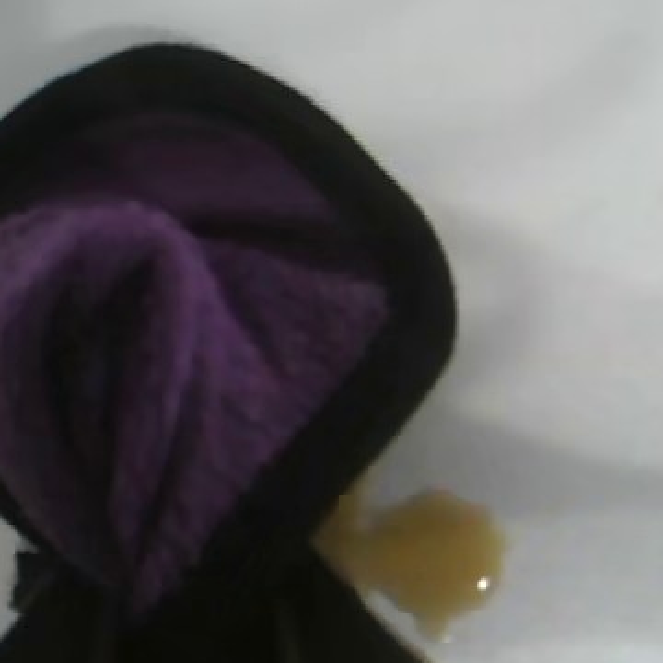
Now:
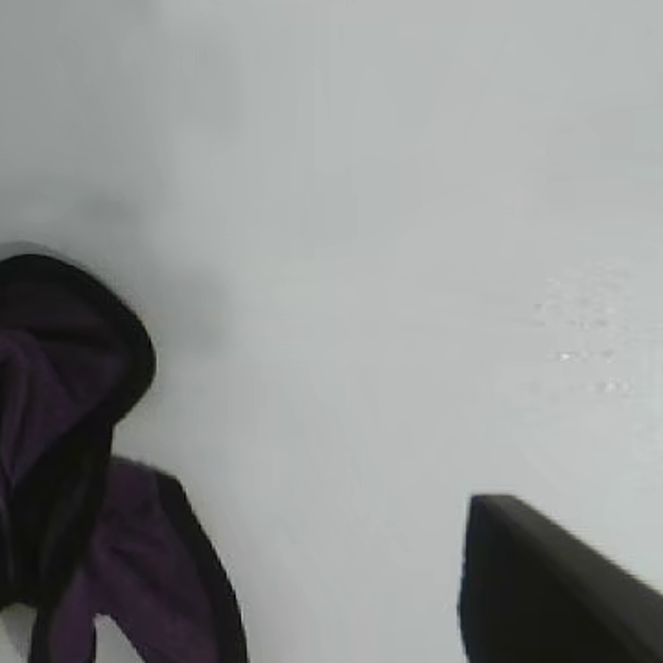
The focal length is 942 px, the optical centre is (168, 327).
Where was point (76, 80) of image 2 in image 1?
out of view
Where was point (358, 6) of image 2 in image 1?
out of view
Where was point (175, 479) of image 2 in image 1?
out of view
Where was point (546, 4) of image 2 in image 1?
out of view
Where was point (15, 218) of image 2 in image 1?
out of view
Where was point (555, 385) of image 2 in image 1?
out of view
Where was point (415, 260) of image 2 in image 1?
out of view
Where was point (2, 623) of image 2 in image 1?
out of view
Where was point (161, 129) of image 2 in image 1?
out of view
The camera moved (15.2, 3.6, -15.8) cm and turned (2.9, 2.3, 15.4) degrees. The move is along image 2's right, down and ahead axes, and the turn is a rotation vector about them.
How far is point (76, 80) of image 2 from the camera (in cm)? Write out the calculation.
Match in image 1: out of view, so can't triangulate
Estimated depth ≈ 28.3 cm
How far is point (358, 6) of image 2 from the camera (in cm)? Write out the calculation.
Match in image 1: out of view, so can't triangulate
Estimated depth ≈ 27.3 cm
